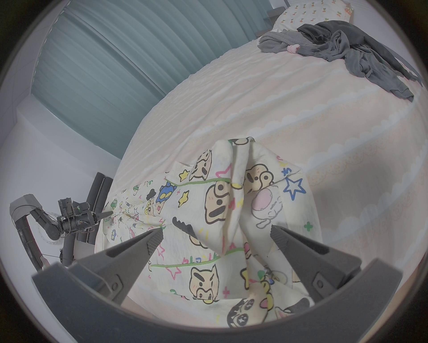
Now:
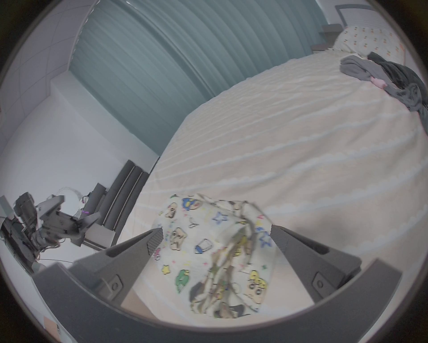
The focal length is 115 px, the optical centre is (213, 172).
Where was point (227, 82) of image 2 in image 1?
[175, 80]
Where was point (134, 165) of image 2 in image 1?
[104, 176]
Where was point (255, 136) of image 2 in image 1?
[169, 129]
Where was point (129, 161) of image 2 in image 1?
[98, 173]
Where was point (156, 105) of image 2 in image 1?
[114, 114]
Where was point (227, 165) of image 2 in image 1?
[150, 157]
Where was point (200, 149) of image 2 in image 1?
[141, 148]
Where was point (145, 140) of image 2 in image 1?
[110, 149]
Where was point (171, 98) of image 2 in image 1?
[127, 104]
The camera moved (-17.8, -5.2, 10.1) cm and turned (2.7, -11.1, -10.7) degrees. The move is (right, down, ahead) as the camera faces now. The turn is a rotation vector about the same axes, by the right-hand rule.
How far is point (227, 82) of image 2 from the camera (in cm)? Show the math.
Match in image 1: (175, 80)
Lens distortion: too large to triangulate
Depth ≈ 111.7 cm
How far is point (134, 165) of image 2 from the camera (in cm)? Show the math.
Match in image 1: (104, 176)
Lens distortion: too large to triangulate
Depth ≈ 188.1 cm
